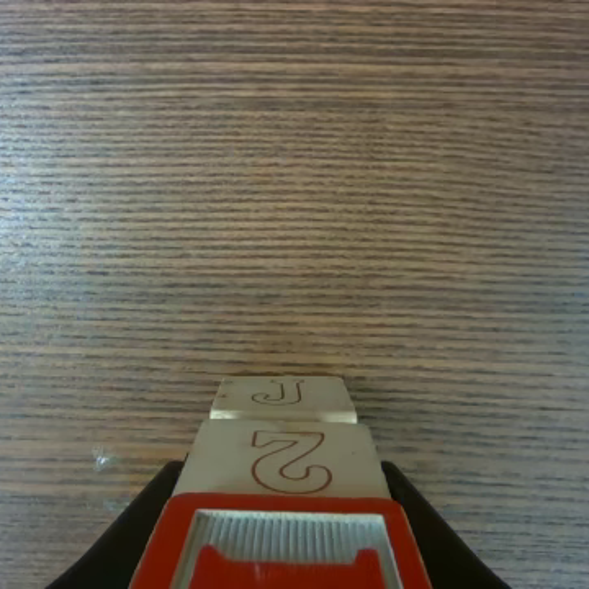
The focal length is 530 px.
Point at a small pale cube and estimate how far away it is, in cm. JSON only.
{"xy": [303, 458], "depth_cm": 8.7}
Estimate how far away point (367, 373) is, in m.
0.14
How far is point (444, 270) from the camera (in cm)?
13.5
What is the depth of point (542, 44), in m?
0.13
